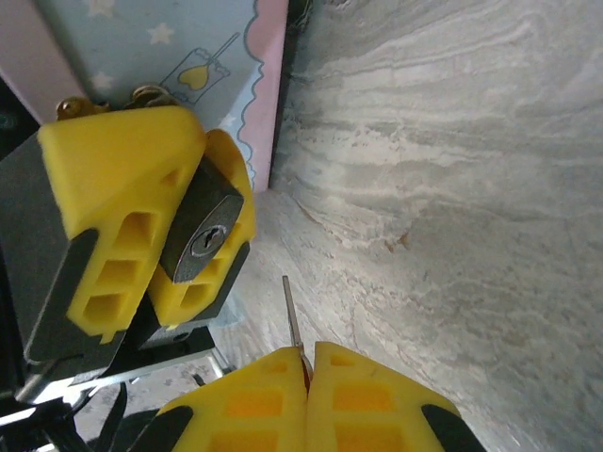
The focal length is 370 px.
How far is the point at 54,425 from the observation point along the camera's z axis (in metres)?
0.138

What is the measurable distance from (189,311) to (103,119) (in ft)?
0.210

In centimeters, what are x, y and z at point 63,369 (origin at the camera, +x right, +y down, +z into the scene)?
(-6.5, 3.9, 9.8)

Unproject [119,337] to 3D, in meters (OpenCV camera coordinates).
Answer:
(-0.053, 0.032, 0.106)

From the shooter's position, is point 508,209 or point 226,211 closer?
point 508,209

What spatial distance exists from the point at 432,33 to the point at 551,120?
3.4 cm

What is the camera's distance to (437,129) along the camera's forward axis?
0.086m

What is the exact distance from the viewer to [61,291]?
85 mm

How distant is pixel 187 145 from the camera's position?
0.092 metres

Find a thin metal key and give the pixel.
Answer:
(291, 312)

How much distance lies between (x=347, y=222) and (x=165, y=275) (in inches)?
2.50

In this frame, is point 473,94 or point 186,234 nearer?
point 473,94

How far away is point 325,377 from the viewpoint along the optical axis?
73 millimetres

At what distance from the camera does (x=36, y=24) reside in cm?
7.9

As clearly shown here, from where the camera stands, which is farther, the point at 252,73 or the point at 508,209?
the point at 252,73

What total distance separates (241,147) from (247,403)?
0.109 metres

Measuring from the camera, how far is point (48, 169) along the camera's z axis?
0.286 ft

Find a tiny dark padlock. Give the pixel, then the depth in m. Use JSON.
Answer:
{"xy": [205, 237], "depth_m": 0.101}

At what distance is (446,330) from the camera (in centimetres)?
9.7
